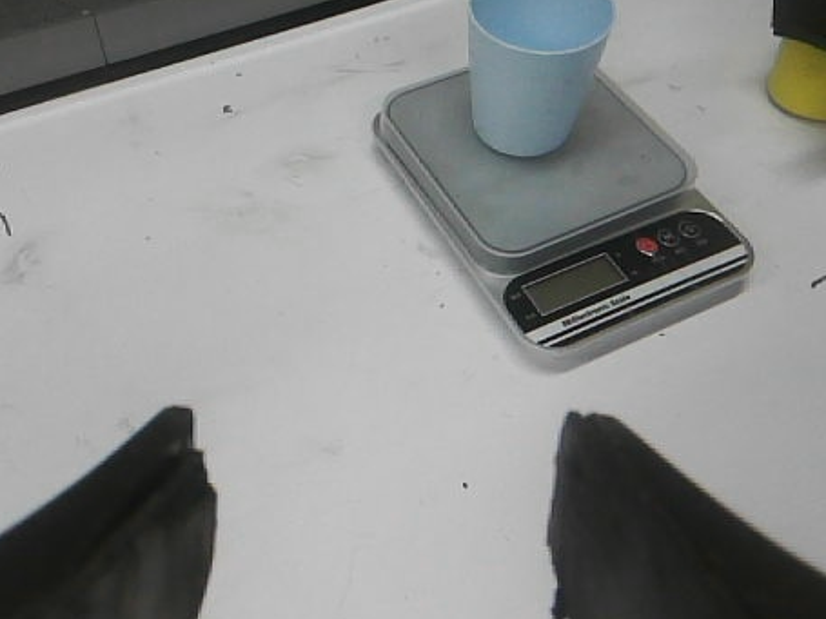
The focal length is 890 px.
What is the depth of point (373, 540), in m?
0.399
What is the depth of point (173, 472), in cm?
10.2
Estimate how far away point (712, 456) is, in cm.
42.8
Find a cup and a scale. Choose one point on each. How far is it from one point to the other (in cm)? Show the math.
Cup: at (538, 17), depth: about 48.9 cm
Scale: at (594, 244), depth: about 48.1 cm
Difference in the image plane: about 12.8 cm
Depth difference = 48.9 - 48.1 = 0.8 cm
Distance = sqrt(difference in the image plane^2 + depth difference^2) = sqrt(12.8^2 + 0.8^2) = 12.8 cm
